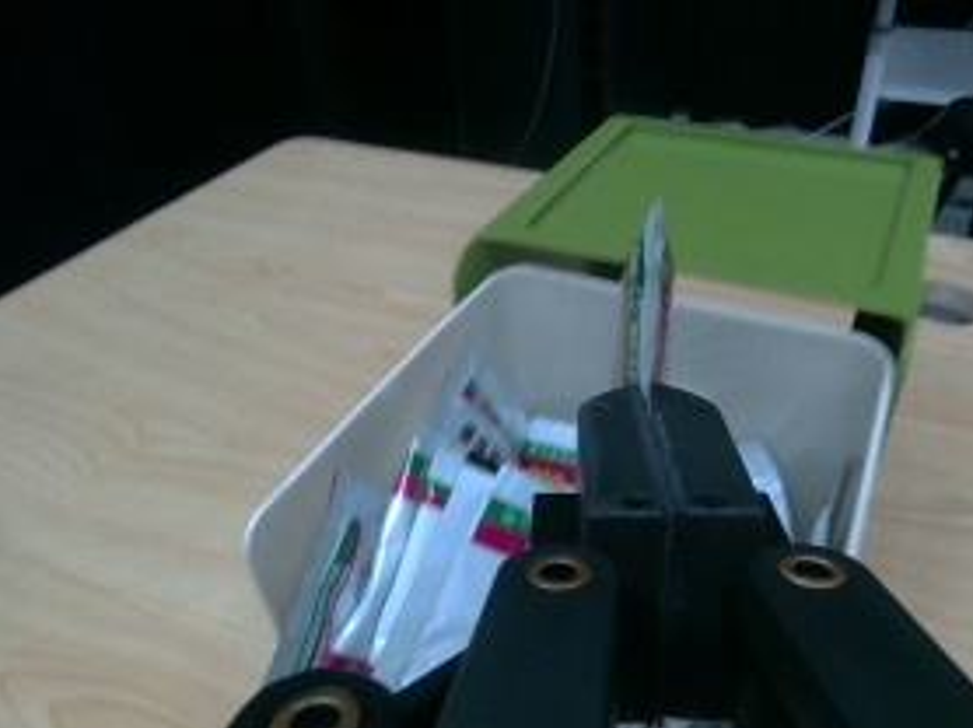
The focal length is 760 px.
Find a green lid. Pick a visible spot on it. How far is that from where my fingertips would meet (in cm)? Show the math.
Where the fingertips would meet: pixel (626, 463), depth ≈ 11.2 cm
Green lid: pixel (736, 194), depth ≈ 27.7 cm
Forward = object depth - fingertip depth = 27.7 - 11.2 = 16.5 cm
Right of the fingertips ≈ 5.3 cm
Down from the fingertips ≈ -8.8 cm
Total distance = √(forward² + right² + down²) = √(16.5² + 5.3² + (-8.8)²) = 19.4 cm
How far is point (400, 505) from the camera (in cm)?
20.8
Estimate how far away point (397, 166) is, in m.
0.622
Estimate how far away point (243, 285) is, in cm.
48.7
